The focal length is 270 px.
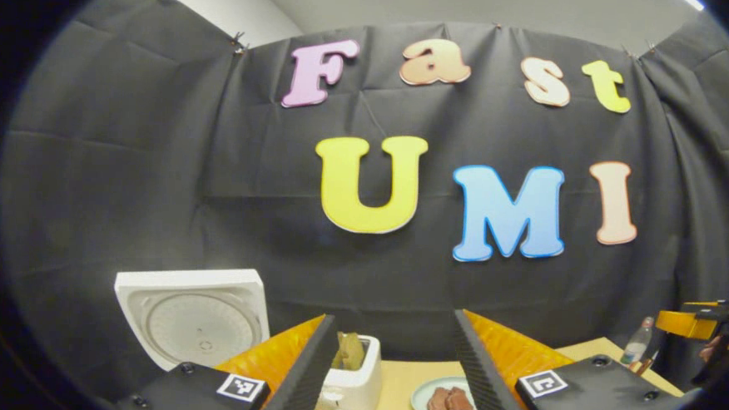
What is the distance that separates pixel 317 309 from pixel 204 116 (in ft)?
3.293

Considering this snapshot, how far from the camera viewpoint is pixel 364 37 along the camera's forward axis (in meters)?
0.926

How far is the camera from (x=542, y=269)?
2.269 ft

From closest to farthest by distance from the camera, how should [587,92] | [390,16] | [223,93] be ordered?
[587,92] < [223,93] < [390,16]

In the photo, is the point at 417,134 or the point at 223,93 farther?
the point at 223,93

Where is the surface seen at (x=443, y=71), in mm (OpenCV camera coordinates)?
(278, -562, 831)

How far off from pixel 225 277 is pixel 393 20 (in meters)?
2.884

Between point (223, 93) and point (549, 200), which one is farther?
point (223, 93)

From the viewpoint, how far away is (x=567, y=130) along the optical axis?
0.691m

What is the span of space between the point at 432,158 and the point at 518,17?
2.368 meters

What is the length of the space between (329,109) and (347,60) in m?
0.266

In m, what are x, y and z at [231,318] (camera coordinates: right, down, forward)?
(-0.232, 0.220, 0.377)

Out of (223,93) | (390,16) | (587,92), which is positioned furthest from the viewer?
(390,16)

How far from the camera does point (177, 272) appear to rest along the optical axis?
33.6cm

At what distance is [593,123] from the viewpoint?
2.149 feet

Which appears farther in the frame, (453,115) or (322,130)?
(322,130)

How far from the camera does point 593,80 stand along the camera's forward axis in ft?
2.099

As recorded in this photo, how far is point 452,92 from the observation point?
0.813 metres

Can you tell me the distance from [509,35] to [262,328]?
4.372 feet

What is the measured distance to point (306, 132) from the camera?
3.031 feet

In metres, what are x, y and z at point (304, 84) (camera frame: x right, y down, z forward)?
(-0.252, -0.551, 0.958)

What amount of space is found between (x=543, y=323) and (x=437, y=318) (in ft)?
1.264

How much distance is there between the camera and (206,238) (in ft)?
3.113
